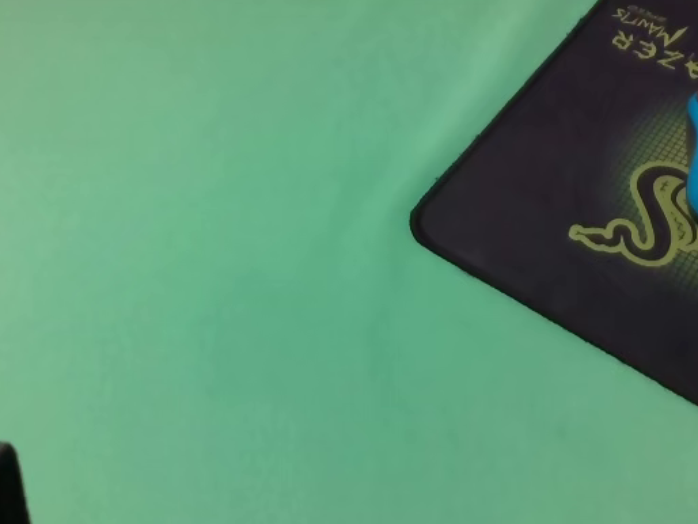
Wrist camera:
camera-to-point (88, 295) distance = 40.9 centimetres
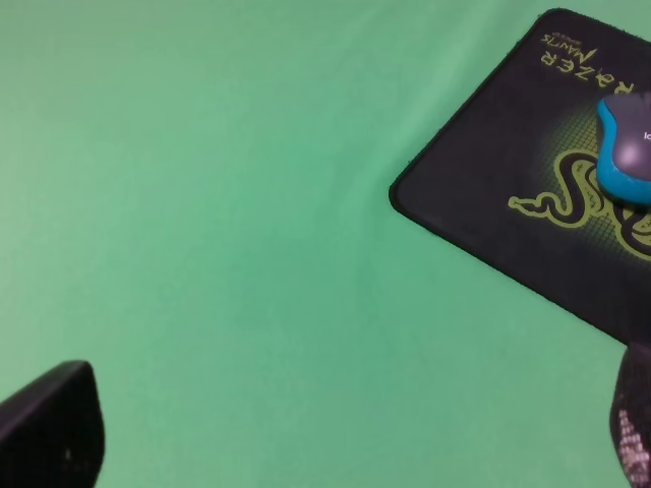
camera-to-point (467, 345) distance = 37.2 centimetres
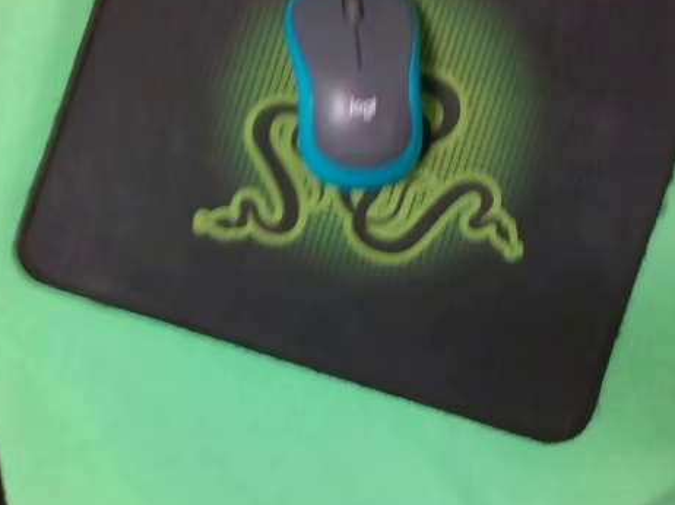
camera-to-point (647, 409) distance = 43.3 centimetres
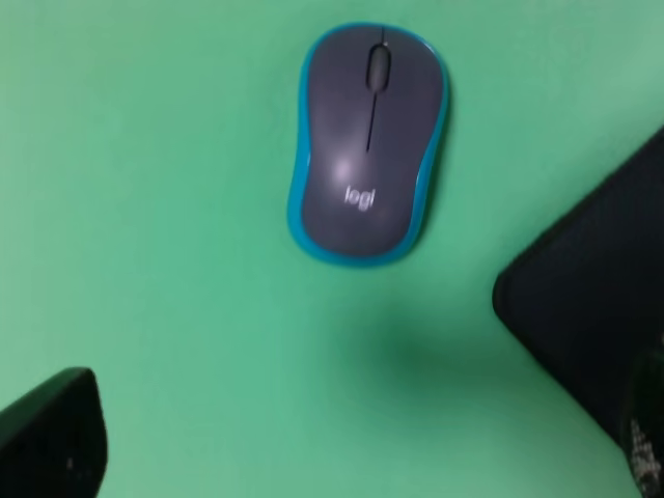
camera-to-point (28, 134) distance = 27.2 centimetres
